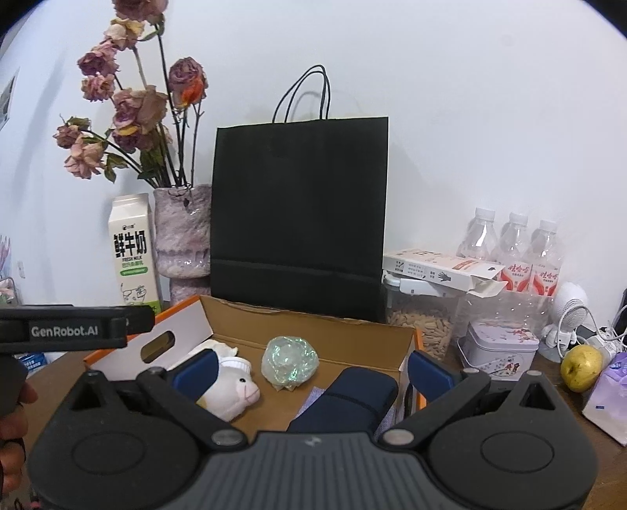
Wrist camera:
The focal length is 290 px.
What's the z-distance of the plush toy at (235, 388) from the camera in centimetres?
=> 26.6
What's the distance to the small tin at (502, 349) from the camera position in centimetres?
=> 32.1
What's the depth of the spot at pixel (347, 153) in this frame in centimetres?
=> 32.6
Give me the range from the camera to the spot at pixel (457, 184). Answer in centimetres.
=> 40.3
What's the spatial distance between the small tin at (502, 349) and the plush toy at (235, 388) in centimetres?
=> 33.1
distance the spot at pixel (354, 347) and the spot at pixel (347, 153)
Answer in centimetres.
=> 24.5
